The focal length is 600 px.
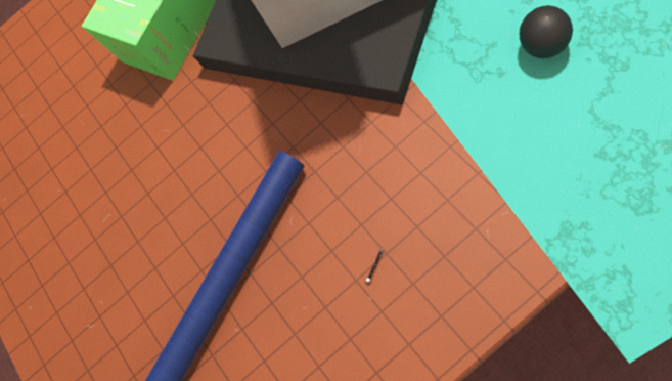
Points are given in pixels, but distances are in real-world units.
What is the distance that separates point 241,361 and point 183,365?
44 mm

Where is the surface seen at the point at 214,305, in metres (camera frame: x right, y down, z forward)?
(-0.095, 0.089, 0.469)

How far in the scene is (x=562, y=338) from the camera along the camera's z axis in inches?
47.67

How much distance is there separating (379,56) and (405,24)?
35 mm

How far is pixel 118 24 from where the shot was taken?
53.0 cm

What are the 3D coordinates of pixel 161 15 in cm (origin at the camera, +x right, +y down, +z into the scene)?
(-15.4, -15.3, 53.2)

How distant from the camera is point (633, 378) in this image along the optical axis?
115.5 centimetres

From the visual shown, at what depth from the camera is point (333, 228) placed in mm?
485

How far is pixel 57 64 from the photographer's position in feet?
2.044

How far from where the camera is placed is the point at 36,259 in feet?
1.813

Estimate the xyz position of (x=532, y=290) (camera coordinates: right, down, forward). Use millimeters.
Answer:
(140, 71, 430)

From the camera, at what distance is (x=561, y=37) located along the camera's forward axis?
45.0 cm

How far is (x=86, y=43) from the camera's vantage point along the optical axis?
62.1 cm

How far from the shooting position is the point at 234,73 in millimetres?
556
